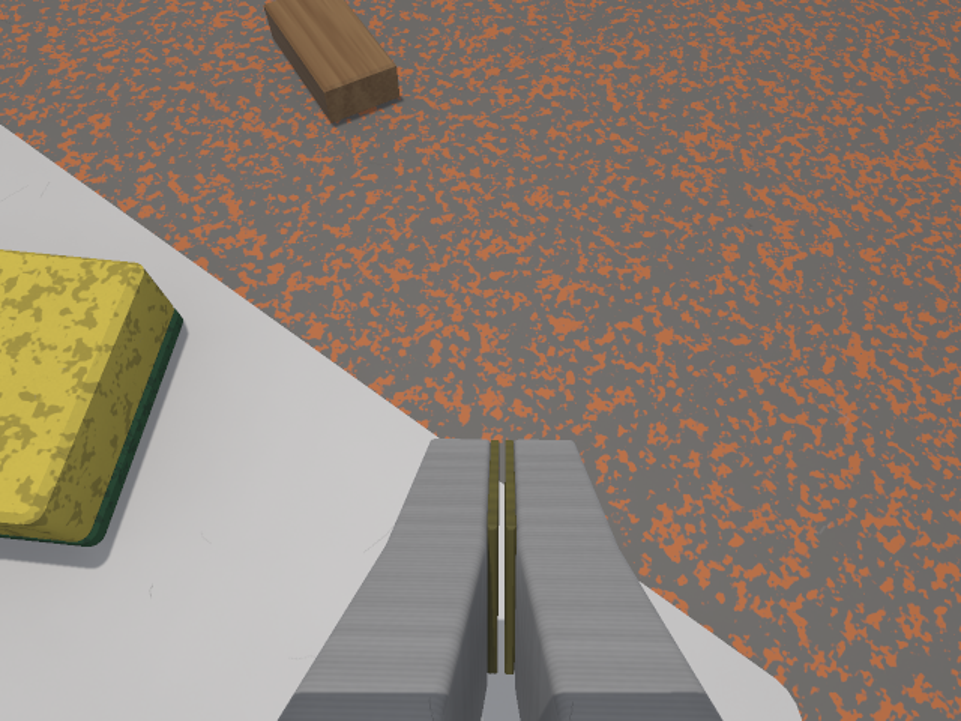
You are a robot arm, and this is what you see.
(1) Would you say the block at x=334, y=54 is less than 50 centimetres from the gripper's fingertips? Write 1 for yes and 0 for no.
Solution: 1
(2) Is the arm lined up on the spot at x=329, y=431, give or take 4 centimetres? Write 1 for yes and 0 for no.
Solution: 0
(3) Looking at this frame, should the TCP go left to align with the spot at x=113, y=374? Write 1 for yes and 0 for no.
Solution: 1
(4) I need the approach-axis distance from the fingertips to the spot at x=951, y=337. Use centimetres.
Solution: Approx. 11.8 centimetres
(5) is the spot at x=951, y=337 more right than the gripper fingers
Write 1 for yes and 0 for no.
Solution: 1
